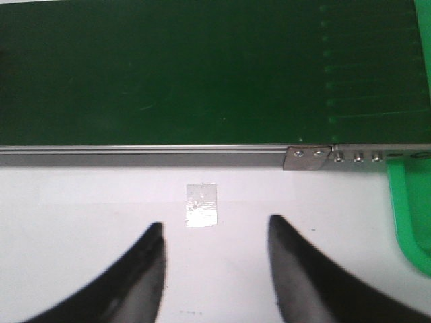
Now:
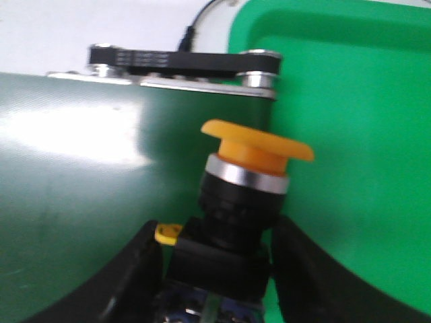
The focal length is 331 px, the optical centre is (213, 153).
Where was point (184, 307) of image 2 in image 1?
on the gripper
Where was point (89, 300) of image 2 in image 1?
on the gripper
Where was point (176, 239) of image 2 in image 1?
on the gripper
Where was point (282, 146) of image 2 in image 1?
out of view
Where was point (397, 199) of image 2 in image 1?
out of view
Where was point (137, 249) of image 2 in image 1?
on the gripper
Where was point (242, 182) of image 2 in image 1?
out of view
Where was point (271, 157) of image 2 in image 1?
out of view
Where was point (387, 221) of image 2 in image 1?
out of view
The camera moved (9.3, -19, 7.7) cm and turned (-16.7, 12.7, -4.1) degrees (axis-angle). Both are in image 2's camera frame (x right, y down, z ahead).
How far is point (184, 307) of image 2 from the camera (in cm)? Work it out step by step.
Match in image 1: it moves with the camera, so can't triangulate
Depth by eye ≈ 9.8 cm
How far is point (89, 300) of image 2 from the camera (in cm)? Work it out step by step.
Match in image 1: it moves with the camera, so can't triangulate
Depth by eye ≈ 7.0 cm
